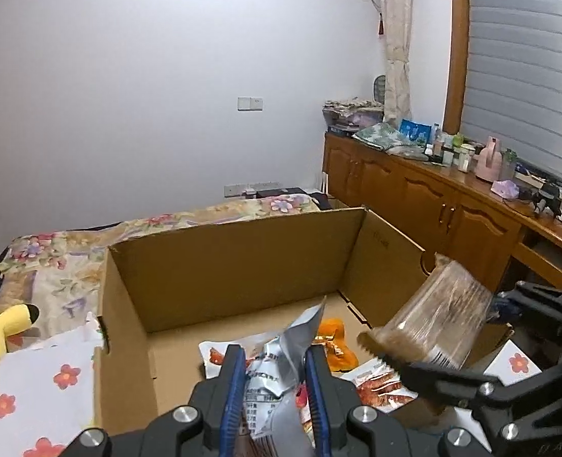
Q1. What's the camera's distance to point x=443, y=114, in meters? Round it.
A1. 1.7

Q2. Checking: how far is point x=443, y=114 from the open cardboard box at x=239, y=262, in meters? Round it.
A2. 1.9

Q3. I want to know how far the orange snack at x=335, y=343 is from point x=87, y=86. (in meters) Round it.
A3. 1.9

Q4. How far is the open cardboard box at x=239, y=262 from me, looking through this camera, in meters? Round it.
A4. 0.3

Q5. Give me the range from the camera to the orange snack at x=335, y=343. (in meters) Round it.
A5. 0.3

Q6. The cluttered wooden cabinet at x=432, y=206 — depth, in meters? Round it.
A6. 1.5

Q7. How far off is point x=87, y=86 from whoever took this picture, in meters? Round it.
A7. 1.4

